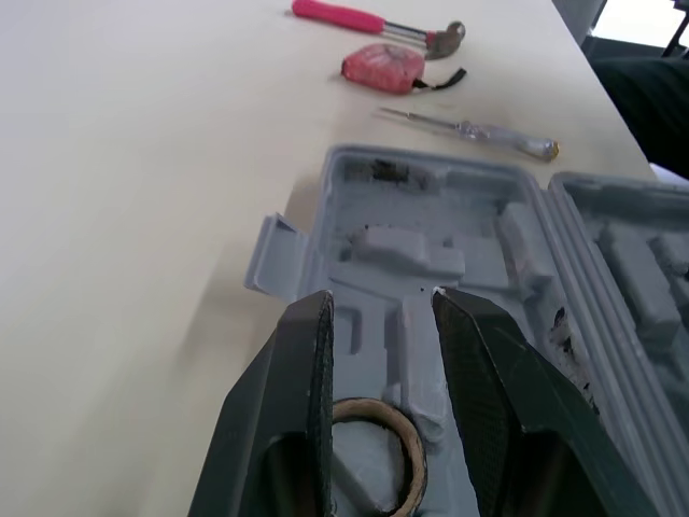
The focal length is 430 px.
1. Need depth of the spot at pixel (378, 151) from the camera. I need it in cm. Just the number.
25.4
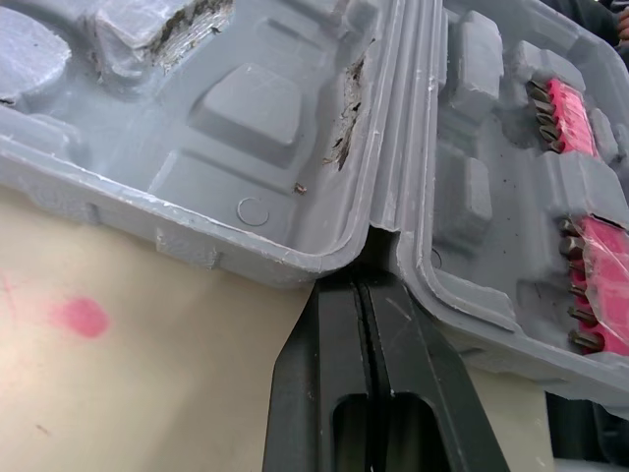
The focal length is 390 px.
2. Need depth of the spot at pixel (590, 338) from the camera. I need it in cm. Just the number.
10.2
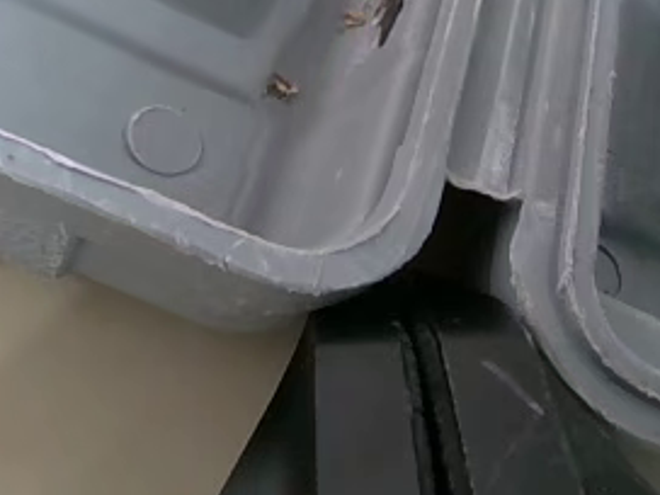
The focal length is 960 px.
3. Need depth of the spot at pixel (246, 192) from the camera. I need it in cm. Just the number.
10.1
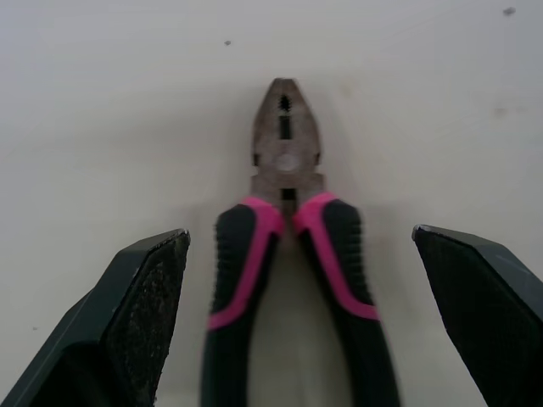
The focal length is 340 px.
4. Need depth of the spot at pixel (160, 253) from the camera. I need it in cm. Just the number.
8.0
